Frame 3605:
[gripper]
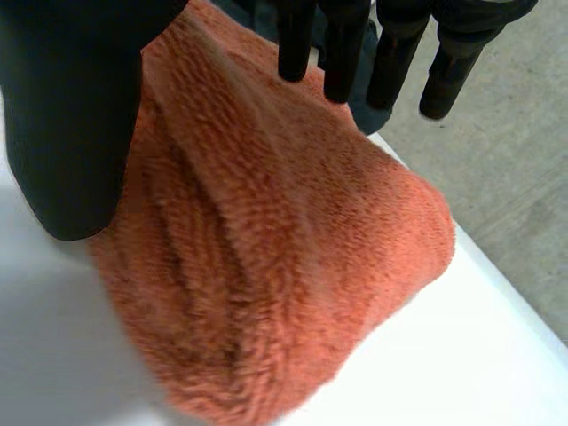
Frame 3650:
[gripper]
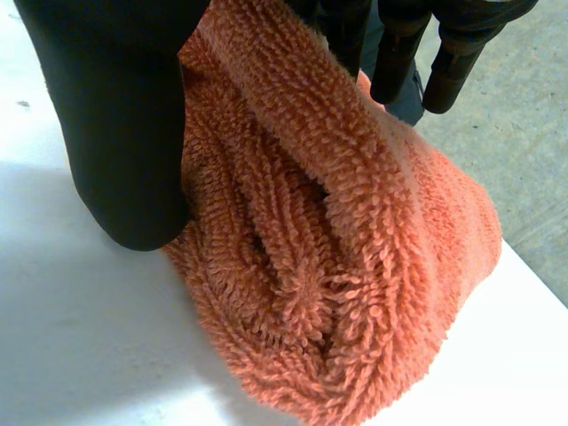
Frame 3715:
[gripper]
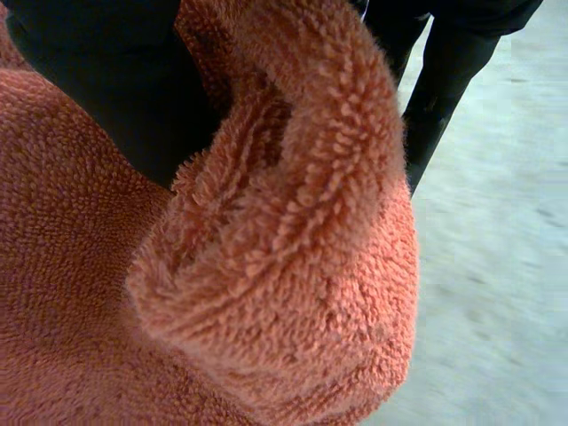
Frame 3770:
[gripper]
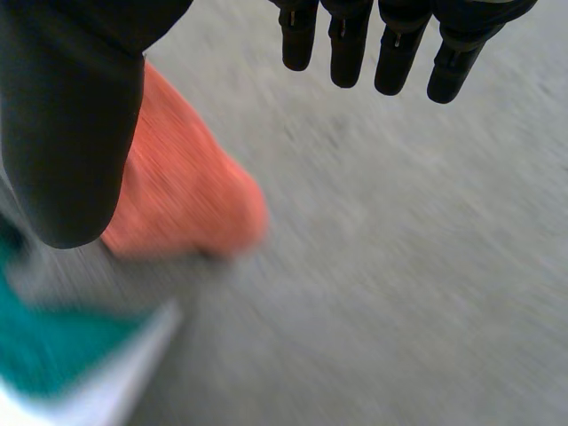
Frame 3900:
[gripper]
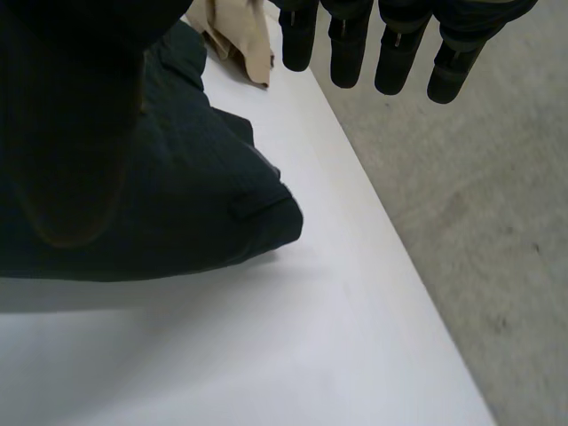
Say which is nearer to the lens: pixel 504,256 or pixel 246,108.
pixel 246,108
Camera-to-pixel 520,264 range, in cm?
49.6
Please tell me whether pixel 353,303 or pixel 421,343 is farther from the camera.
pixel 421,343
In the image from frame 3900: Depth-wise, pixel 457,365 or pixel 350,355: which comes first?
pixel 350,355
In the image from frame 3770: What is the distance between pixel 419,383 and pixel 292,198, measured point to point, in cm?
45.6
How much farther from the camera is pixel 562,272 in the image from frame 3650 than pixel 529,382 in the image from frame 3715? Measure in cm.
9.8
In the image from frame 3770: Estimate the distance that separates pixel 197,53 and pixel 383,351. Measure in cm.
63.5
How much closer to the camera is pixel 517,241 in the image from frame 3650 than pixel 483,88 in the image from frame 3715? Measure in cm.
10.6
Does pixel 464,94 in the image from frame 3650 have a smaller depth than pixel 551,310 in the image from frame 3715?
no
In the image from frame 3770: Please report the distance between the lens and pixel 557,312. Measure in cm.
65.9
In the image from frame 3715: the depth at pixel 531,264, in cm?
51.9
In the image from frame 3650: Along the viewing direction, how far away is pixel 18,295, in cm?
13.1
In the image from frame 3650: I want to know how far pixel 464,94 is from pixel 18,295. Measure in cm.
76.6
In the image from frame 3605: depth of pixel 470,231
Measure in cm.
63.5
